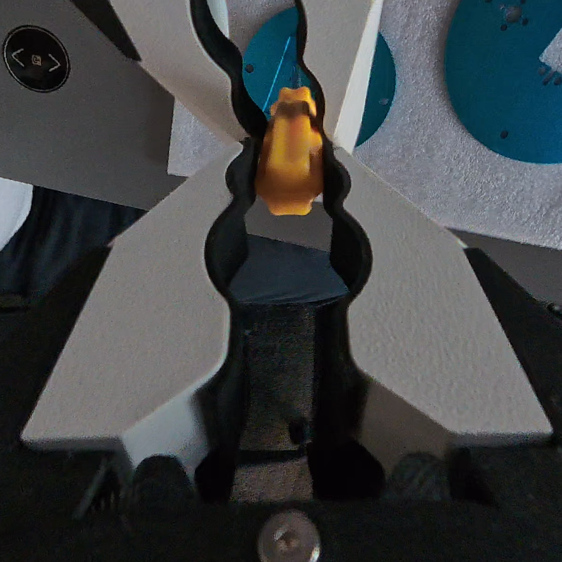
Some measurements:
Distance (the small blue disc at pixel [268, 58], the handle at pixel [288, 162]): 0.15 m
the small blue disc at pixel [268, 58] or the surface at [307, 417] nearer camera: The small blue disc at pixel [268, 58]
sensor-to-surface at [191, 187] distance: 0.11 m
